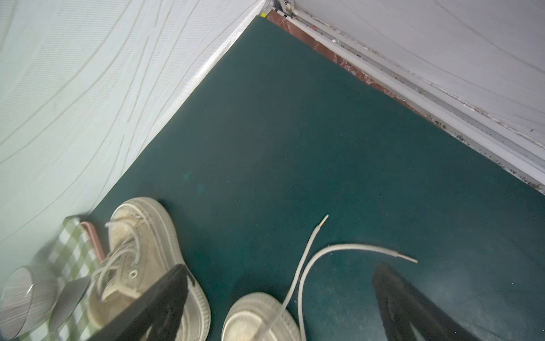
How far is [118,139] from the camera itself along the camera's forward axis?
376 millimetres

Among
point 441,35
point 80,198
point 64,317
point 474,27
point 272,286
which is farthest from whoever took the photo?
point 80,198

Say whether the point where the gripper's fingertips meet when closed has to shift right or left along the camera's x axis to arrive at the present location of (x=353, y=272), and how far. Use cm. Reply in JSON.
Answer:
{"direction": "right", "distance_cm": 9.4}

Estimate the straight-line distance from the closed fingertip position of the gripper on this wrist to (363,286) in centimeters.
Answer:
18.2

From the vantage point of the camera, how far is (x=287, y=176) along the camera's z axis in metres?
0.29

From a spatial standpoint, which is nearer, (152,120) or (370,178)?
(370,178)

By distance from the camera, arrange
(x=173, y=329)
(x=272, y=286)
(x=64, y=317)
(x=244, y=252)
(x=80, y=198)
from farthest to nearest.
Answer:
(x=80, y=198) → (x=64, y=317) → (x=244, y=252) → (x=272, y=286) → (x=173, y=329)

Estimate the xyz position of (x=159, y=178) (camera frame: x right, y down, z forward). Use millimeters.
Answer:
(-231, 19, 380)

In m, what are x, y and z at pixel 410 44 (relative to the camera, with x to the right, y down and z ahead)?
(0.161, -0.138, 0.228)

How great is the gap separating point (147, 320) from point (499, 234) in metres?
0.30

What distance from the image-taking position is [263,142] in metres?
0.31

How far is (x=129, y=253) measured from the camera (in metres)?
0.27

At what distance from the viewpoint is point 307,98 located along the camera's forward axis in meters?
0.30

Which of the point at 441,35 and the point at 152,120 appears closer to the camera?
the point at 441,35

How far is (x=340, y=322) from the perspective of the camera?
224mm

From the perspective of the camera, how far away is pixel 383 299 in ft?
0.28

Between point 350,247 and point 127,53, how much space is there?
419 mm

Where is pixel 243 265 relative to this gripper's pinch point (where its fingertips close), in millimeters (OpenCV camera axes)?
(-46, 83, 184)

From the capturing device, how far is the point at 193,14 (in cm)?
31.6

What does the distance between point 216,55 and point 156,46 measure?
4.23 inches

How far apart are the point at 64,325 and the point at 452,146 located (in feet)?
2.30

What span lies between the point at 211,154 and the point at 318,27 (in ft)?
0.91

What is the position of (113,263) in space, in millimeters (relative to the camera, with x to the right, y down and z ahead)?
(-221, 122, 260)

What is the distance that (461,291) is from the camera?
193mm

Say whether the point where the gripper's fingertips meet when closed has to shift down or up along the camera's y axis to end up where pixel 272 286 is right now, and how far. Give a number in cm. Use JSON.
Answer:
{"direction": "down", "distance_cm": 10.0}

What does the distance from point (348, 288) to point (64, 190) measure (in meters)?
0.53

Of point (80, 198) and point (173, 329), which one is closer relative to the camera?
point (173, 329)
